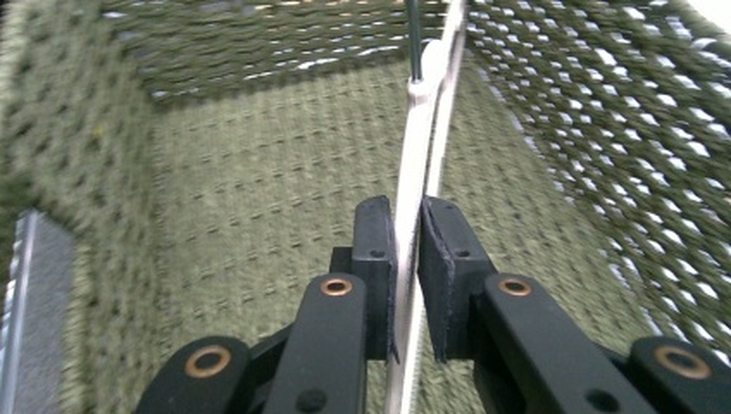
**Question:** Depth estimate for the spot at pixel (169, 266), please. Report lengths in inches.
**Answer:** 8.4 inches.

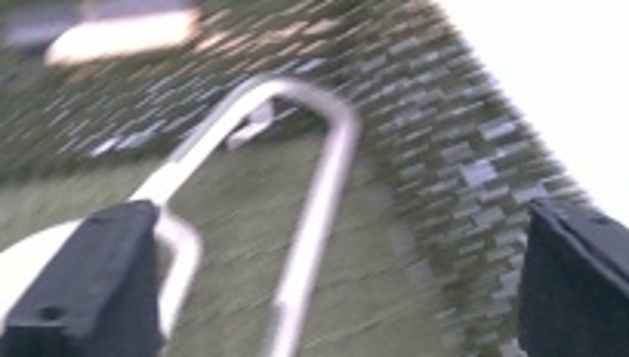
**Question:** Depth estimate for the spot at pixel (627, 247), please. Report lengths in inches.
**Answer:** 3.4 inches.

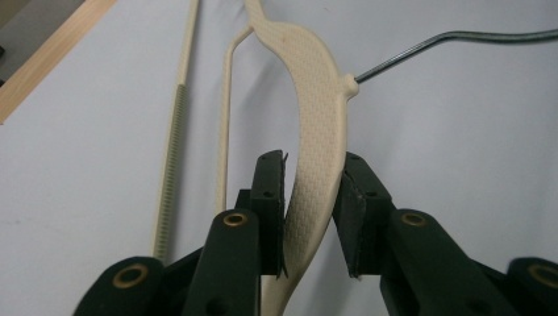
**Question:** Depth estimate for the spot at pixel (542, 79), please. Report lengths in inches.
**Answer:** 5.7 inches.

